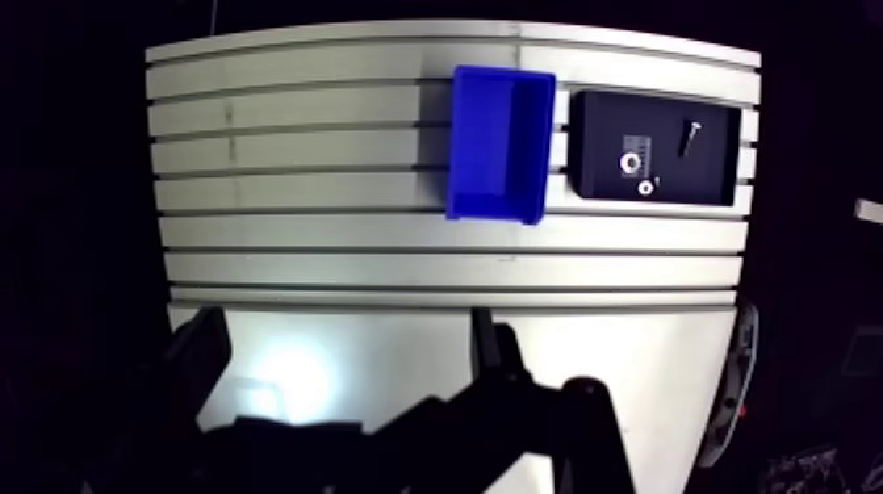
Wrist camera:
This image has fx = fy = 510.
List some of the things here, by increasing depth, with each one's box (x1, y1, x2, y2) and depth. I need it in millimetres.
black tray: [568, 91, 741, 205]; 556 mm
blue plastic bin: [447, 66, 556, 225]; 559 mm

